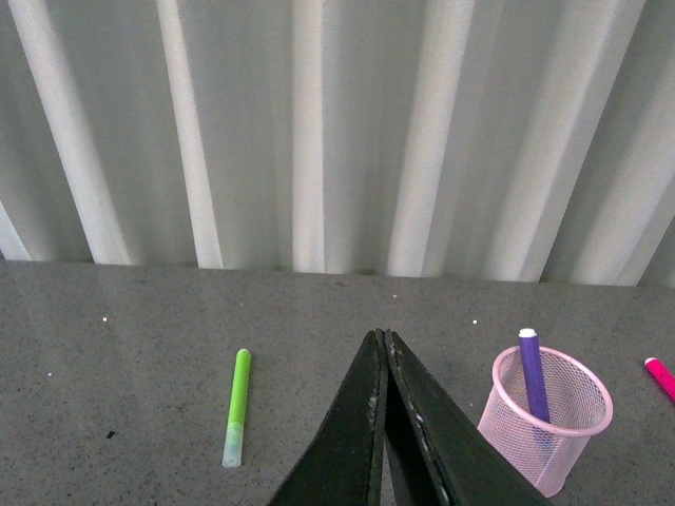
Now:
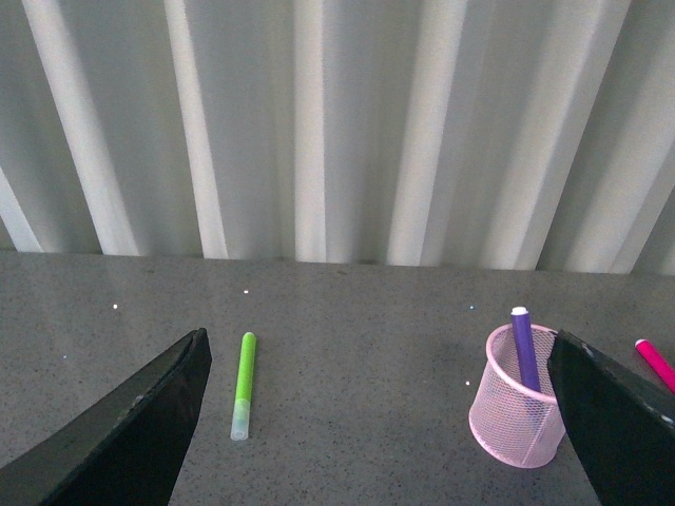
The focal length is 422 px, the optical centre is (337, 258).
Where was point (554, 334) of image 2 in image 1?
[563, 359]
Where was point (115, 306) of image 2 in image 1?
[105, 319]
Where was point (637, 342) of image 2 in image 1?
[646, 360]
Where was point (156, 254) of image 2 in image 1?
[149, 263]
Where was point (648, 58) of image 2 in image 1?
[660, 65]
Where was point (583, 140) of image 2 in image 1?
[591, 149]
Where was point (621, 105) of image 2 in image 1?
[631, 114]
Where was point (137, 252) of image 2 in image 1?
[129, 261]
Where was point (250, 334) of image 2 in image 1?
[244, 351]
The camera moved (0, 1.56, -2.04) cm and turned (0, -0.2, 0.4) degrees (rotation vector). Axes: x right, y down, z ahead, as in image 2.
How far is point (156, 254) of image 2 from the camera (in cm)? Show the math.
Same point in image 1: (149, 263)
Lens distortion: small
With the camera's turn undone = (149, 263) rotated by (0, 0.2, -0.4) degrees = (151, 264)
Parallax in y = 264 − 254 = 10 px
Pixels from centre = 264 − 258 = 6 px
Depth = (focal length × move down − pixels from centre × move ahead) / parallax = (422 × 1.56 − 6 × (-2.04)) / 10 = (658.32 − (-12.24)) / 10 = 670.56 / 10 = 67.1 cm
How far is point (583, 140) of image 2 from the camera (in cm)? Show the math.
Same point in image 1: (591, 149)
Lens distortion: small
With the camera's turn undone = (591, 149) rotated by (0, 0.2, -0.4) degrees = (592, 147)
Parallax in x = 592 − 583 = 9 px, too small to triangulate
Depth ≈ 58.4 cm
